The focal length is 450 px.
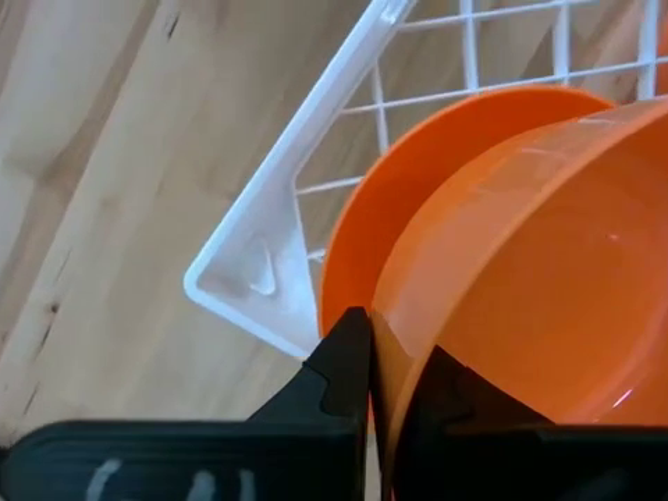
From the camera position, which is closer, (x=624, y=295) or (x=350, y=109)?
(x=624, y=295)

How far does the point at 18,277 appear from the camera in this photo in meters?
0.298

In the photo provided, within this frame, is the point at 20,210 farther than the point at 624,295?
Yes

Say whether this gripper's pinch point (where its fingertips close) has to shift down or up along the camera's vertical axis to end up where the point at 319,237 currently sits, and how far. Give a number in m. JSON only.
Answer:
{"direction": "up", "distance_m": 0.029}

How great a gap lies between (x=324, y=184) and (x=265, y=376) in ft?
0.495

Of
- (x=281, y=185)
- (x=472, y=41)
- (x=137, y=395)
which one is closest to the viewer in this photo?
(x=281, y=185)

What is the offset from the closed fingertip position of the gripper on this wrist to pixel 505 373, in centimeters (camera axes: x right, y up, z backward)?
(4.2, -1.8, -2.9)

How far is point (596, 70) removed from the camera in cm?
31.9

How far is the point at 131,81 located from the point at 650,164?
0.279 m

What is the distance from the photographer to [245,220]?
0.516 ft

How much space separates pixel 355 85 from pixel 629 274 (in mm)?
108

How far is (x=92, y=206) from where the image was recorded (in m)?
0.294

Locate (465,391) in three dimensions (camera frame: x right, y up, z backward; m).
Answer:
(0.019, -0.021, -0.066)

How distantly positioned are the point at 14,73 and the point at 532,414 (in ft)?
1.082

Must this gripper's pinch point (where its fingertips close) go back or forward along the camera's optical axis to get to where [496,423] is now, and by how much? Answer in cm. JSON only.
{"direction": "back", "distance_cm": 5.2}

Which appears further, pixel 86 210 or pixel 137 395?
pixel 137 395

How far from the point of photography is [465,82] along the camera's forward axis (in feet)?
1.014

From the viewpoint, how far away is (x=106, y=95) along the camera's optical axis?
0.920ft

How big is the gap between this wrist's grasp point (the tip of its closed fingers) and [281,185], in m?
0.072

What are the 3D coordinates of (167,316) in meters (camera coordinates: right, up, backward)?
(-0.118, -0.047, -0.319)

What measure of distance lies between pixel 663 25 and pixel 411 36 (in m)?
0.185

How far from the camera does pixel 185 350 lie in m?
0.326

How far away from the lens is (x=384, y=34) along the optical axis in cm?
15.7

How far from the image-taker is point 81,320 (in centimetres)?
31.0

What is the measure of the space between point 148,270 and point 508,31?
296mm

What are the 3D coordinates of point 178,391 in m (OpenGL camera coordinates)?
(-0.115, -0.105, -0.333)

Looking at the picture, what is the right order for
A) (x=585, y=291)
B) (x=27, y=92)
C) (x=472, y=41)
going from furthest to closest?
(x=472, y=41) > (x=27, y=92) > (x=585, y=291)
